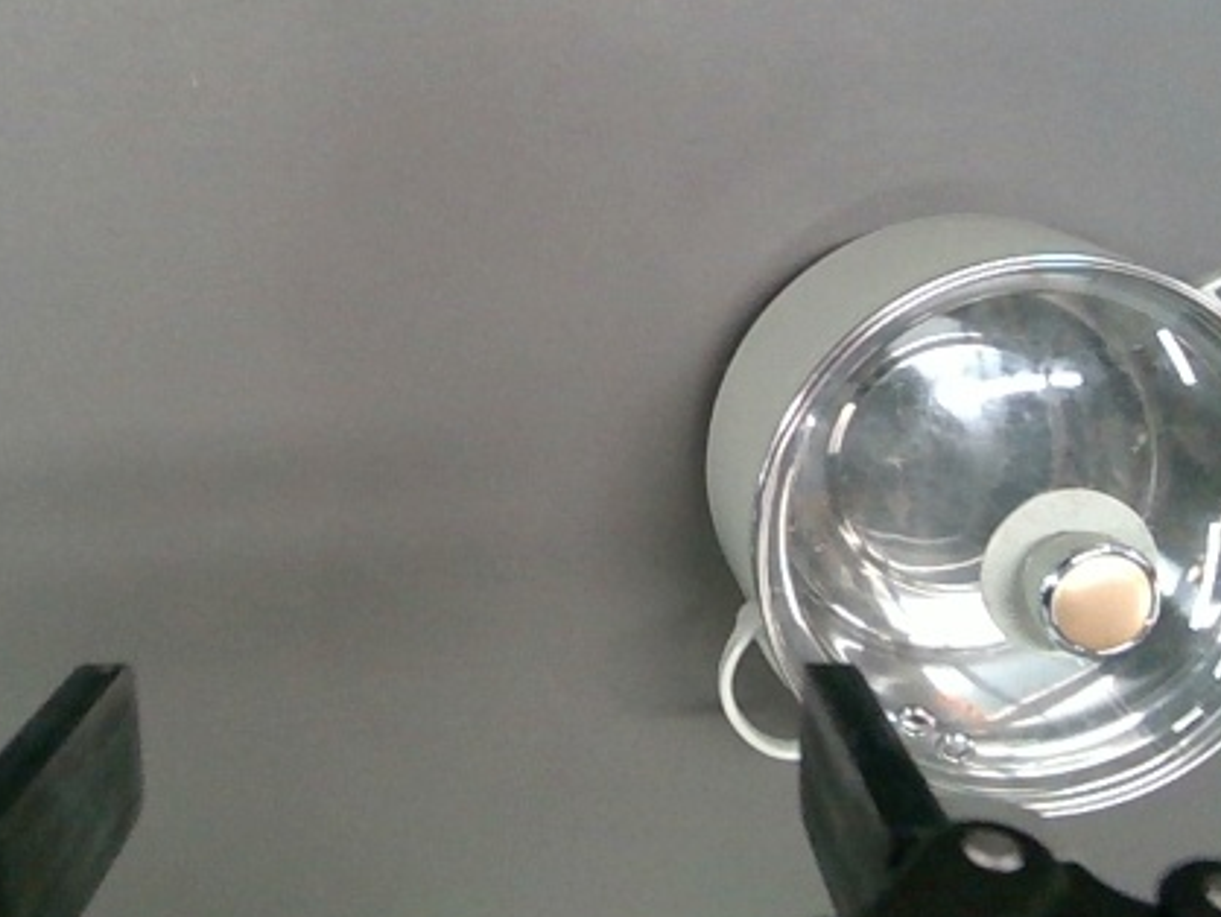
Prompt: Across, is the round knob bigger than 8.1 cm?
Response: No.

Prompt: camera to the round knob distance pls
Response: 42.0 cm.

